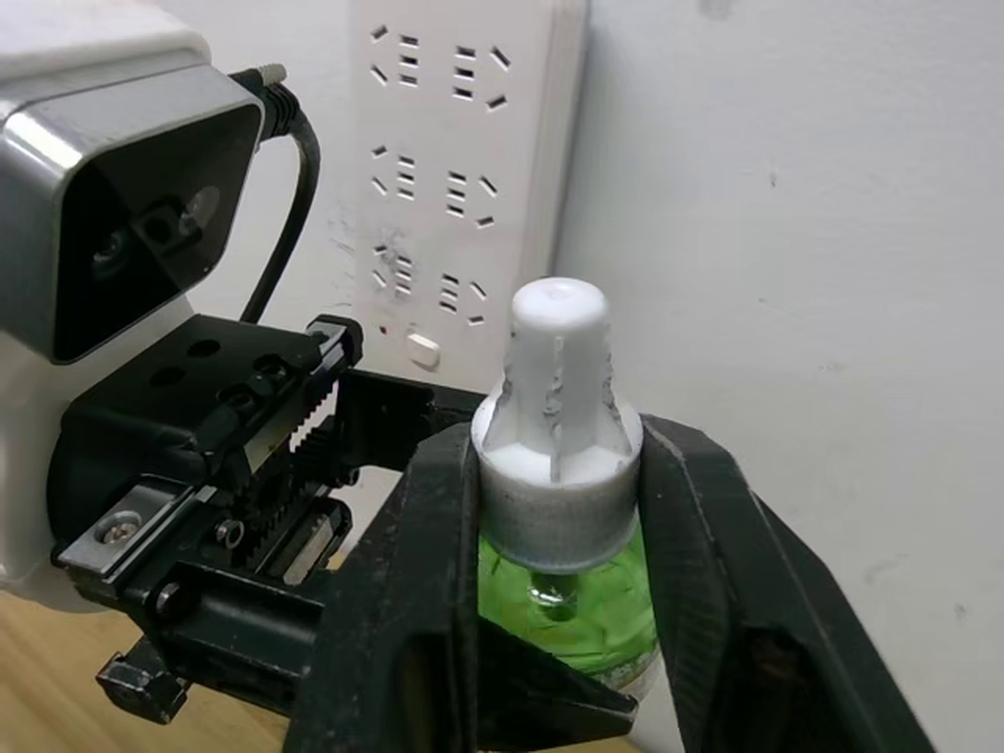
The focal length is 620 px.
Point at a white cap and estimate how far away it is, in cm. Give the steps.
Position in the image: (556, 438)
Edge pixels: (556, 278), (556, 573)
Apparent size = 573 - 278 = 295 px
Physical size ≈ 4.4 cm
Distance from the camera = focal length × physical size / apparent size = 620 × 4.4 / 295 = 9.2 cm
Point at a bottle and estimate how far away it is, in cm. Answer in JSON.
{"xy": [562, 576], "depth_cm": 9.8}
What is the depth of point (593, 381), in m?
0.083
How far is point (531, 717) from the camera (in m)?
0.097
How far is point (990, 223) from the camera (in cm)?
19.2
